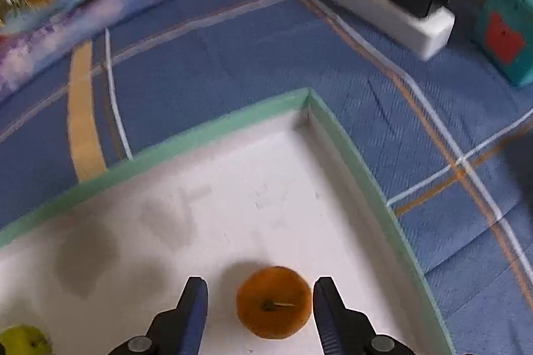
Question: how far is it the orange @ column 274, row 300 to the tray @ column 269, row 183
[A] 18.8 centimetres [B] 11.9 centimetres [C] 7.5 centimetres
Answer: C

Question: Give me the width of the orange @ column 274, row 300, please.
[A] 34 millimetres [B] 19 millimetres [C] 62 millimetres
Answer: A

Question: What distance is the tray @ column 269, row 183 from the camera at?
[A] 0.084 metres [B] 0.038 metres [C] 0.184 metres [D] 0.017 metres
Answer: C

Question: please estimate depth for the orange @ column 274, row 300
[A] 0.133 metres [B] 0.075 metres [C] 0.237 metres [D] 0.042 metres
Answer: A

